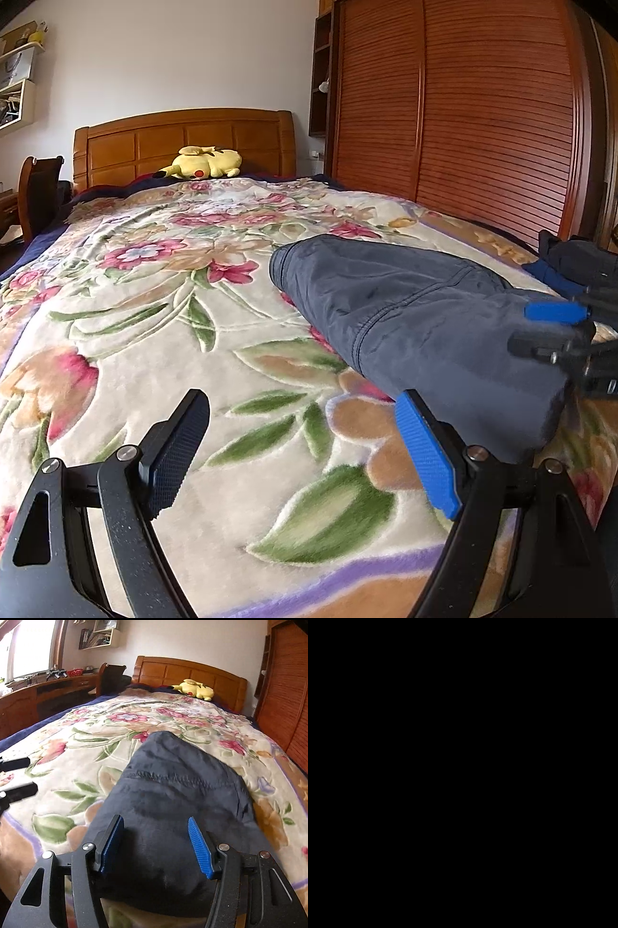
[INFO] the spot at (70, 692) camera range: 1199 millimetres
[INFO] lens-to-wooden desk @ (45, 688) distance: 922 millimetres
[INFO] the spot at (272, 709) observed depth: 943 millimetres
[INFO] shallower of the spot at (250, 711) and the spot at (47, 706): The spot at (47, 706)
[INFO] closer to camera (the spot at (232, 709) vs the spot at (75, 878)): The spot at (75, 878)
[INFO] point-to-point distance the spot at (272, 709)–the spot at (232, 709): 597 millimetres
